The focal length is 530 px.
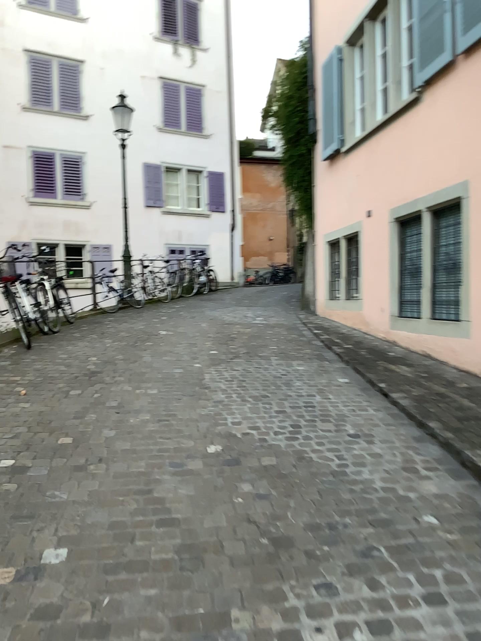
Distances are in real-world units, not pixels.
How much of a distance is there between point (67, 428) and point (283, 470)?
1449mm

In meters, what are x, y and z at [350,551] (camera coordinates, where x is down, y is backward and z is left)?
(0.96, -2.15, -0.45)

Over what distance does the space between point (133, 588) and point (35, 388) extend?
271cm

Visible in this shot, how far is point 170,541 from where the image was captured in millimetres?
2205

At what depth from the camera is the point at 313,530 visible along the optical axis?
2.30m

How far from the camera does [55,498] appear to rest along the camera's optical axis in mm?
2531

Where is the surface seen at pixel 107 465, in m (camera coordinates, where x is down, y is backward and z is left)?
(0.82, -2.88, 0.71)

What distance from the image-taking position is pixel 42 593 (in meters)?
1.87

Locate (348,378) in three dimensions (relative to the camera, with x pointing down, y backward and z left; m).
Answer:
(0.58, -4.77, -0.97)

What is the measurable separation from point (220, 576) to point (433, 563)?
0.83 metres

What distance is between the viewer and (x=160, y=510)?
2.43 metres

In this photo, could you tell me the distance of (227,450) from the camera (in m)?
3.12

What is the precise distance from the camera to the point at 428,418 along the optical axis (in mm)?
3582

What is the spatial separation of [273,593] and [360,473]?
110 centimetres

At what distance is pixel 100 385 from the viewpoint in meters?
4.35

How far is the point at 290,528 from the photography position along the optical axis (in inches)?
91.1

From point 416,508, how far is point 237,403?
1.74m
